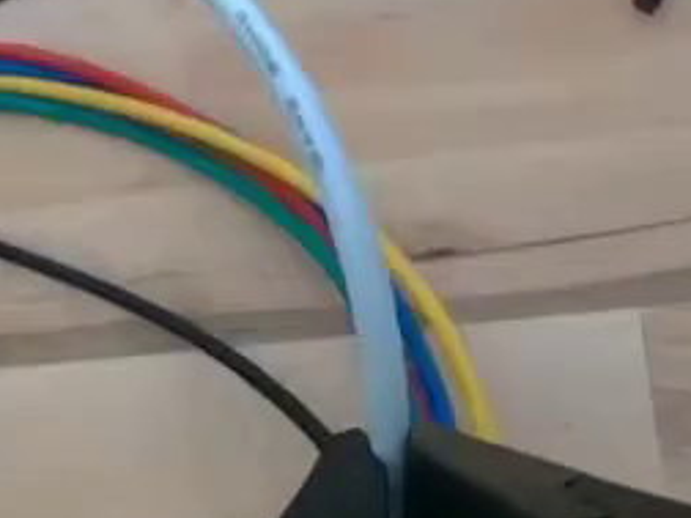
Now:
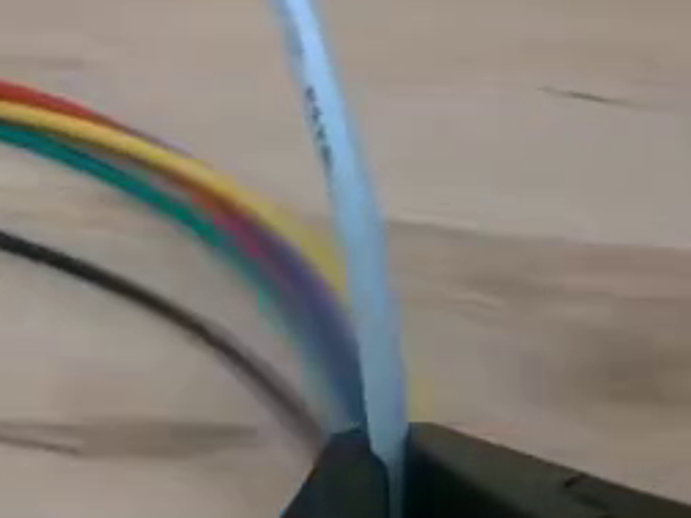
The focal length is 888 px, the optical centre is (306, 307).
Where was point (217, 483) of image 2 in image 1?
out of view
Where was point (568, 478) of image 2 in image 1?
on the gripper
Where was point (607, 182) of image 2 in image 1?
out of view
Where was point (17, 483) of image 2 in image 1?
out of view
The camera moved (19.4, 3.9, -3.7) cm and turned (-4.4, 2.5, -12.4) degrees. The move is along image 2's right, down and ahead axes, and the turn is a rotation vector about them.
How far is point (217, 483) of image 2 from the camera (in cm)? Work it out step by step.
Match in image 1: out of view, so can't triangulate
Depth ≈ 22.3 cm
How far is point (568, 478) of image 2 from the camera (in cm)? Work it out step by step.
Match in image 1: it moves with the camera, so can't triangulate
Depth ≈ 7.7 cm
